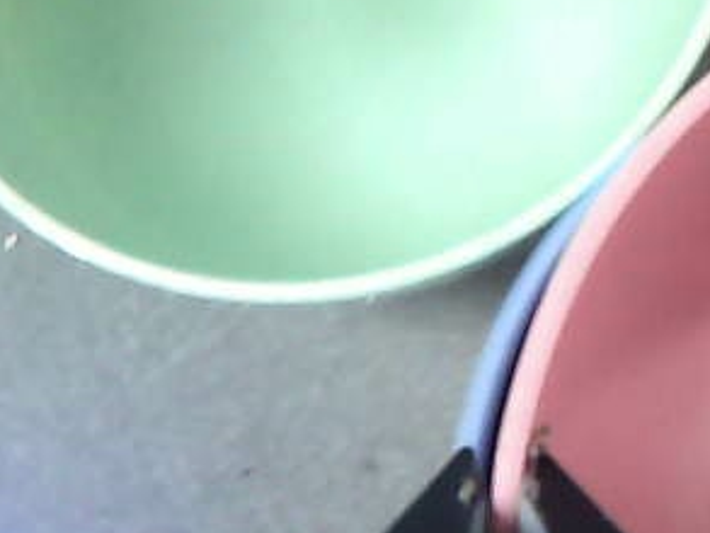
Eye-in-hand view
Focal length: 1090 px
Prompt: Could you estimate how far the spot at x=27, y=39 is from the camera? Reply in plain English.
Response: The camera is 216 mm from the spot at x=27, y=39.

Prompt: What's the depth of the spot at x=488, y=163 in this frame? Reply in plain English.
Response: 229 mm, roughly.

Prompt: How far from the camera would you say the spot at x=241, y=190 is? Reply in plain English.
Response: About 234 mm.

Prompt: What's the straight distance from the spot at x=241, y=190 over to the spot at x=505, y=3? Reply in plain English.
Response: Somewhere around 71 mm.

